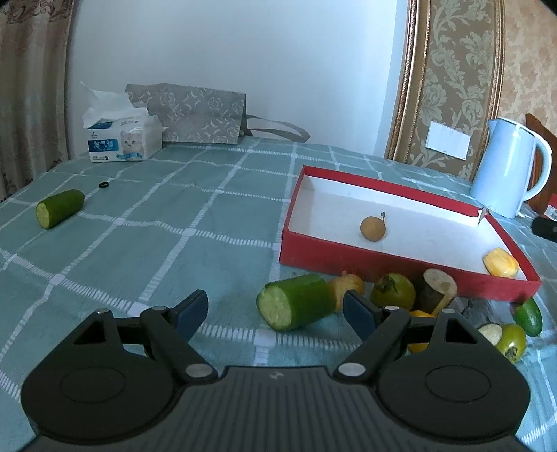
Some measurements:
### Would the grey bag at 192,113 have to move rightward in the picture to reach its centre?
yes

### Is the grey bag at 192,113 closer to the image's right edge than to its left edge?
no

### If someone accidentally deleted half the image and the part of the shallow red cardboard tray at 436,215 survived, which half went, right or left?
left

